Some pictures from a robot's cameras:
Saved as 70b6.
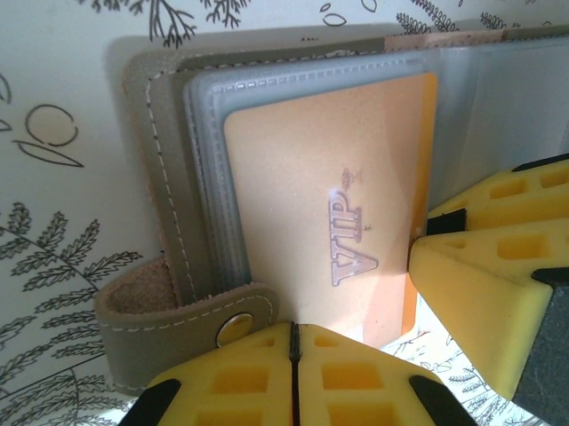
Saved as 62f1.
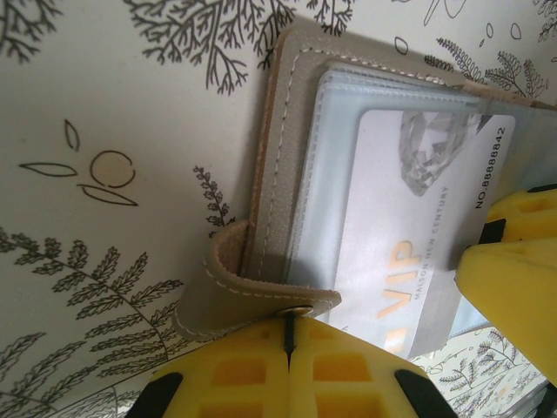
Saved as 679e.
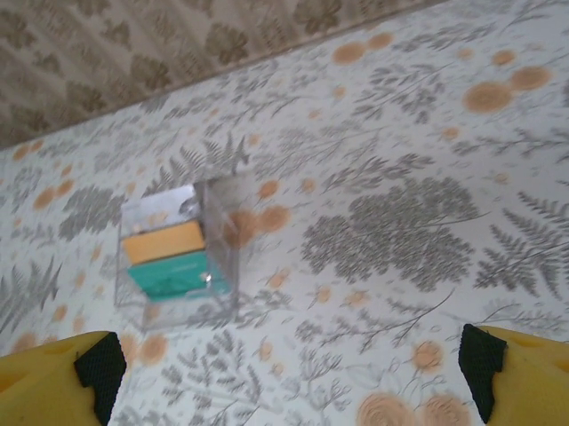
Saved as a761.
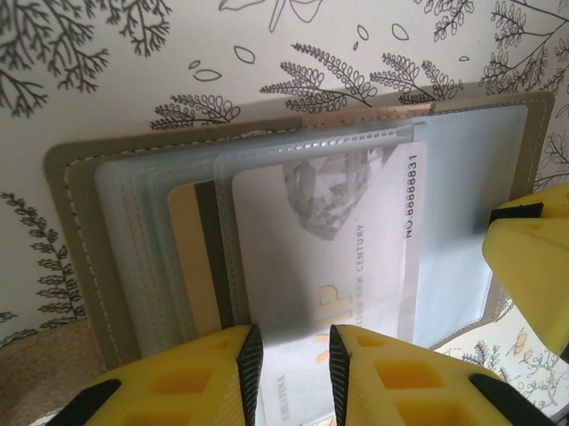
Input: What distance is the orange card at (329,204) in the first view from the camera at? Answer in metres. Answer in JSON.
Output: {"value_m": 0.083}
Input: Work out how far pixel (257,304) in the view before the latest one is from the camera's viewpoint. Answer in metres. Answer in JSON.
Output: {"value_m": 0.319}
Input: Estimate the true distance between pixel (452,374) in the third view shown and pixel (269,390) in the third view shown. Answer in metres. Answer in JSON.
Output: {"value_m": 0.139}
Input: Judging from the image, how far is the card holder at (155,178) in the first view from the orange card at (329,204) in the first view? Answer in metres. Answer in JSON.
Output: {"value_m": 0.039}
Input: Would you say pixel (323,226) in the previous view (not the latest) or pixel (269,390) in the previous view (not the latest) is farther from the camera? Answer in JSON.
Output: {"value": "pixel (323,226) in the previous view (not the latest)"}
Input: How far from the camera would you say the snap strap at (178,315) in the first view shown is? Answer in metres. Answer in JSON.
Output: {"value_m": 0.069}
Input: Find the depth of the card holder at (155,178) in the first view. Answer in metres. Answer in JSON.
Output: {"value_m": 0.067}
